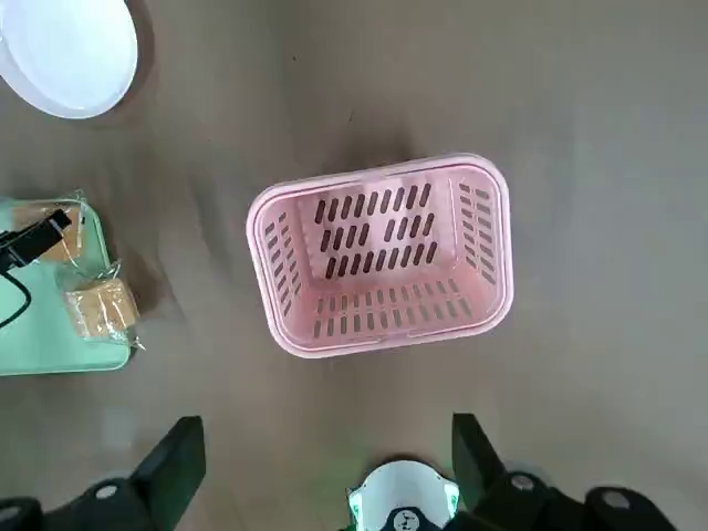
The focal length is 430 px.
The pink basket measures 192 mm across.
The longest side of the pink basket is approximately 272 mm.
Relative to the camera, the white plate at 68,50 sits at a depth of 535 mm.
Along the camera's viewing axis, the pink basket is 613 mm out.
